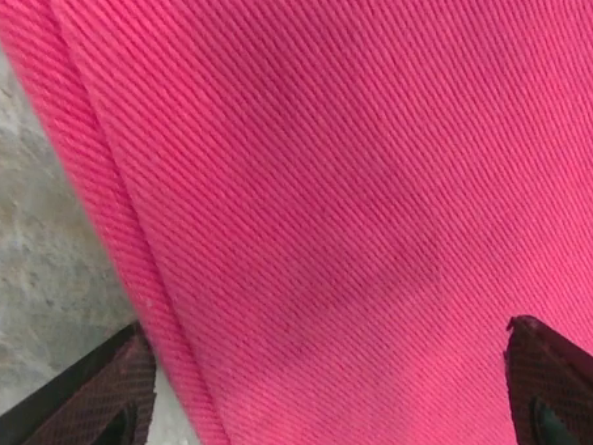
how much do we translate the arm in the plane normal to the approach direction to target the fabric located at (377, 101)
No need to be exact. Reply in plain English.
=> I'd say 1 centimeter to the right and 4 centimeters up.
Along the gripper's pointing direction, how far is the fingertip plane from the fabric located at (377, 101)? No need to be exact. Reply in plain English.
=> That'd be 2 centimeters.
